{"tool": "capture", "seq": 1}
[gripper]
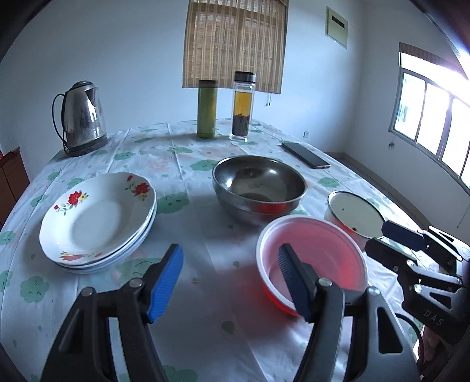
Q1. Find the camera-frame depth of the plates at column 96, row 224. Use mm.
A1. 205 mm

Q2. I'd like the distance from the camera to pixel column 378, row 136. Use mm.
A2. 2153 mm

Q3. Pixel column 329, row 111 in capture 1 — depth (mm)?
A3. 2251 mm

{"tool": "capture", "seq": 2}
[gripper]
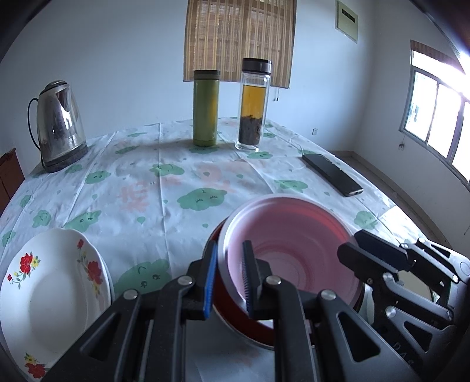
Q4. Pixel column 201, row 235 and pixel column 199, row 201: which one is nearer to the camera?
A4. Pixel column 201, row 235

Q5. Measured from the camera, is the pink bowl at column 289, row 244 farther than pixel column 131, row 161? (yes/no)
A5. No

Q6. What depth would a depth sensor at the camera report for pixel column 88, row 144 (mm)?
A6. 439 mm

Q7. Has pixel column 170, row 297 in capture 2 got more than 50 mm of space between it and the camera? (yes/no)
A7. Yes

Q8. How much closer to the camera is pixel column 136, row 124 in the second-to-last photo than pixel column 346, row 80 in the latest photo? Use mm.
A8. 260 mm

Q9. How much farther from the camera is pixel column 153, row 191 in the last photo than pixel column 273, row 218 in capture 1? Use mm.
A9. 53 mm

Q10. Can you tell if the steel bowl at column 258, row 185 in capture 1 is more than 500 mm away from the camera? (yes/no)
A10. No

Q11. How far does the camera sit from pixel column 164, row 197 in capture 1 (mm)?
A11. 275 mm

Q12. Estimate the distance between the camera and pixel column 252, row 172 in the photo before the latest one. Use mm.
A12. 276 mm

